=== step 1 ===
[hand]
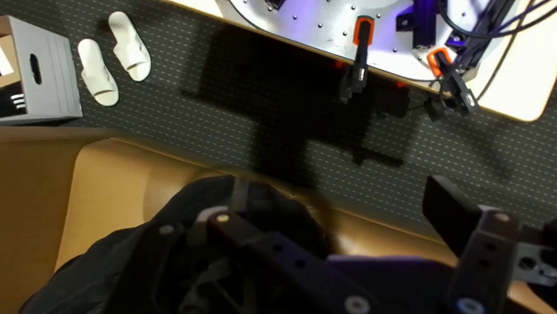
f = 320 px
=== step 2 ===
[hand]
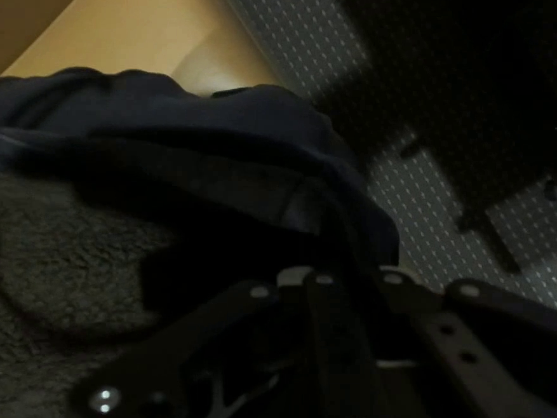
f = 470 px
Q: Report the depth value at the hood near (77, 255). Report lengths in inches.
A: 8.4 inches
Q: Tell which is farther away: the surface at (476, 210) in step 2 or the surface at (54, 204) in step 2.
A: The surface at (476, 210) in step 2
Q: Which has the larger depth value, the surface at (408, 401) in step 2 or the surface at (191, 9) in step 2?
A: The surface at (191, 9) in step 2
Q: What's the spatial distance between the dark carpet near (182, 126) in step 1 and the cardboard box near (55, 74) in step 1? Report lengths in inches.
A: 18.1 inches
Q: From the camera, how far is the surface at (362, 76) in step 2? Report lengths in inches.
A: 44.9 inches
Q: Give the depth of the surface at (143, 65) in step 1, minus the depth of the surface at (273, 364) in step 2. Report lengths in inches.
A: 43.2 inches
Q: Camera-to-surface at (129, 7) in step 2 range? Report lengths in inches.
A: 29.0 inches
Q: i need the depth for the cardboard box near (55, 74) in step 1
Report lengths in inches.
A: 44.0 inches
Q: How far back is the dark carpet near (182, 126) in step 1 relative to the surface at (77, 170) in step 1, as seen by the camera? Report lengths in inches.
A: 17.5 inches
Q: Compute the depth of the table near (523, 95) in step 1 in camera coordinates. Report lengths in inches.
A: 19.3 inches
